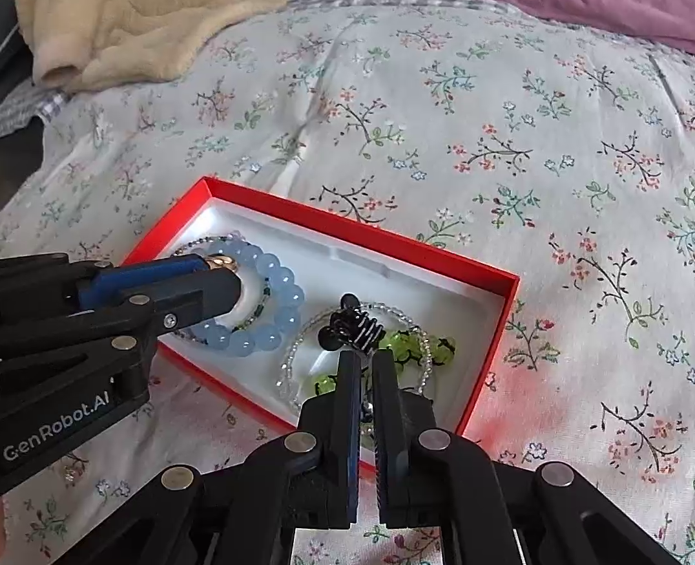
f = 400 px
How much greater is the camera distance to the surface at (89, 42) than to the surface at (296, 410)?
[1] 609 millimetres
[2] 346 millimetres
Answer: 2
How much greater is the camera distance to the surface at (573, 41) than to the surface at (663, 269)?
[1] 108 millimetres
[2] 54 millimetres
Answer: 1
How much greater is the camera distance to the surface at (140, 148) than to the surface at (632, 355)?
[1] 1074 millimetres
[2] 337 millimetres
[3] 602 millimetres
[4] 189 millimetres
Answer: 4
What's the depth to the surface at (513, 0)?
[1] 125 millimetres
[2] 184 millimetres
[3] 269 millimetres
[4] 394 millimetres
Answer: 4
What's the spatial distance between the surface at (89, 42) and the surface at (296, 410)?
[1] 730 millimetres
[2] 1179 millimetres
Answer: 1
